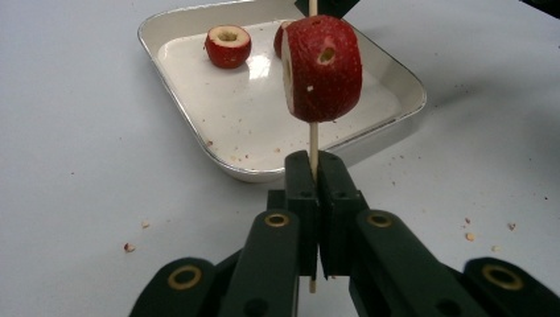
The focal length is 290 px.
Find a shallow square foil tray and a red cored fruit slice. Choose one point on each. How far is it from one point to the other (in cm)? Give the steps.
Shallow square foil tray: pixel (230, 101), depth ≈ 17.5 cm
Red cored fruit slice: pixel (227, 38), depth ≈ 19.2 cm
Offset in the image plane ≈ 4.5 cm
Depth offset = 19.2 - 17.5 = 1.7 cm
Straight-line distance = √(offset in the image plane² + depth offset²) = √(4.5² + 1.7²) = 4.8 cm
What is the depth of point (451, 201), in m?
0.157
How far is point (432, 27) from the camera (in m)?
0.291
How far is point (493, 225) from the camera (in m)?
0.151
